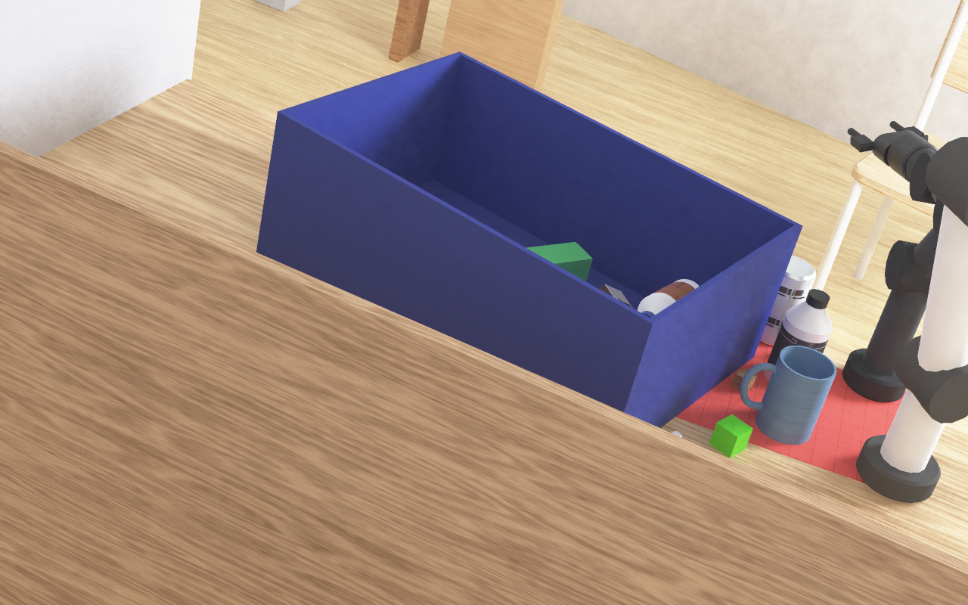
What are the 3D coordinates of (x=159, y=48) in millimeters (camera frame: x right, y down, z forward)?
(-516, -405, 2394)

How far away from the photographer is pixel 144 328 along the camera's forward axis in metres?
1.784

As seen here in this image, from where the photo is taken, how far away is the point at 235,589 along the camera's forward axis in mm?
1910

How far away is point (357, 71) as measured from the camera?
4.613 metres

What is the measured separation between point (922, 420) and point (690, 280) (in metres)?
0.389

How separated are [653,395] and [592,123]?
48.7cm

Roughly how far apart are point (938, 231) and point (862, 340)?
6.565 feet

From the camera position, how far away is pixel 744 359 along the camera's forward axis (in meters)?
2.118

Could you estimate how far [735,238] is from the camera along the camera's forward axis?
2095mm

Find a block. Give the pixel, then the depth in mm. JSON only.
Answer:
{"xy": [730, 435], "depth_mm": 1922}

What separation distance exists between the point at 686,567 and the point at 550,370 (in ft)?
1.136

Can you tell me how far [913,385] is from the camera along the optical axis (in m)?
1.871

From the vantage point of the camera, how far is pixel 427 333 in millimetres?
1627

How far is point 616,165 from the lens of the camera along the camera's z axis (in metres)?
2.175

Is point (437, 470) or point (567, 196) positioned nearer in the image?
point (437, 470)

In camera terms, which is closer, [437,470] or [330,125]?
[437,470]

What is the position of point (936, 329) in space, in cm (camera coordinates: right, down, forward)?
(54.5, 3.2, 181.2)

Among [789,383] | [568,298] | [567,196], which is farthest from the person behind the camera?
[567,196]
